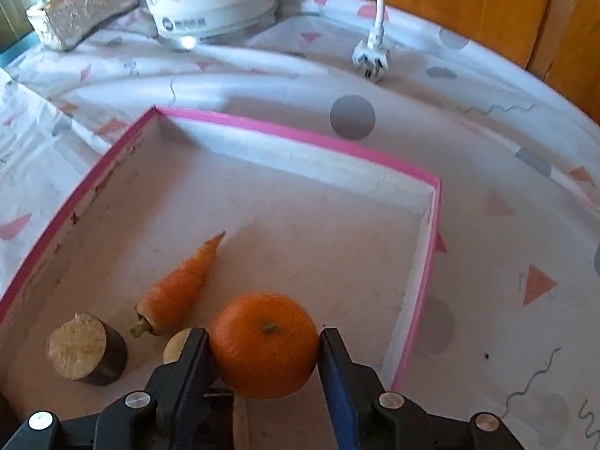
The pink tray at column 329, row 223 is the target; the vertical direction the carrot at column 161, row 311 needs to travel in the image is up.
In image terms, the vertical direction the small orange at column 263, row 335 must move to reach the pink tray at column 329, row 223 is up.
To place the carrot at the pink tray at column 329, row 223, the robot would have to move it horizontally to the right in the image.
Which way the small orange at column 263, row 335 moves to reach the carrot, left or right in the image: left.
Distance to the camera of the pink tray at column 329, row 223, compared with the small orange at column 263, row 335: farther.
